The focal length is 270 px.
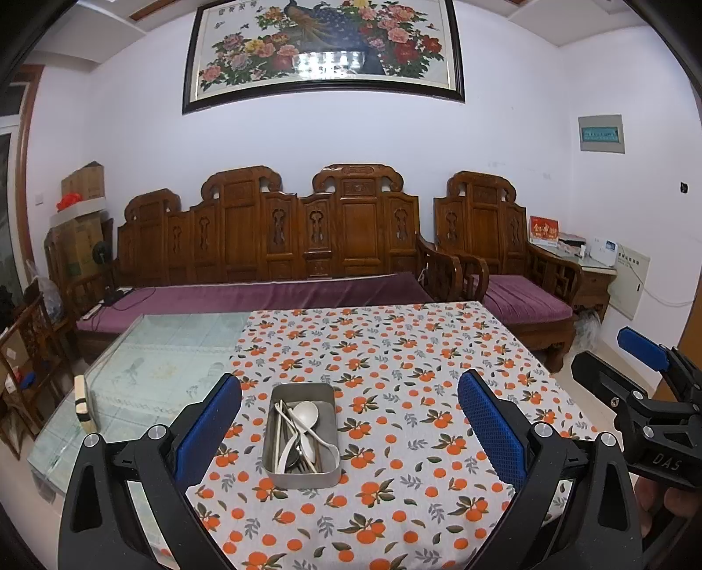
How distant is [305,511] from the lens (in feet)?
0.96

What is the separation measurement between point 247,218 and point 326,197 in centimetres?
47.8

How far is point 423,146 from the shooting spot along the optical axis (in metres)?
1.45

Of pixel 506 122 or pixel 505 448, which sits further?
pixel 506 122

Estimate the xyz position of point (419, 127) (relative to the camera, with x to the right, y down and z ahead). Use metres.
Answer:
(0.414, -0.962, 1.409)

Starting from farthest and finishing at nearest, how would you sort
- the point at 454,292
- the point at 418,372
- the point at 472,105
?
1. the point at 472,105
2. the point at 454,292
3. the point at 418,372

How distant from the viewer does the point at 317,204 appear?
1.50 m

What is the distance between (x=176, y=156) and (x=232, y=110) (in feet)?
1.57

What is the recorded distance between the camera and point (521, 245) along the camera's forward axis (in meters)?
1.56

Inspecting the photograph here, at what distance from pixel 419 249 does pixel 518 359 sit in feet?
3.19

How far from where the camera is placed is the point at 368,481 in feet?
1.14

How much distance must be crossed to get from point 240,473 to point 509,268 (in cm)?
179.5

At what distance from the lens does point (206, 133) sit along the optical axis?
52.57 inches

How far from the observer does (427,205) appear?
157.1 centimetres

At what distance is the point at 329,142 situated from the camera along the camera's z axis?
142.6 centimetres

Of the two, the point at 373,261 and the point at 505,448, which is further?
the point at 373,261

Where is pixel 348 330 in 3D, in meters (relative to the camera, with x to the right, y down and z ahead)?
(-0.006, 0.136, 0.794)

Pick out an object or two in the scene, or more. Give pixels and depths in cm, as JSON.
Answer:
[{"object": "metal tray", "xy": [303, 434], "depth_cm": 41.8}, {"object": "bench", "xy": [365, 290], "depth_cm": 136.0}]
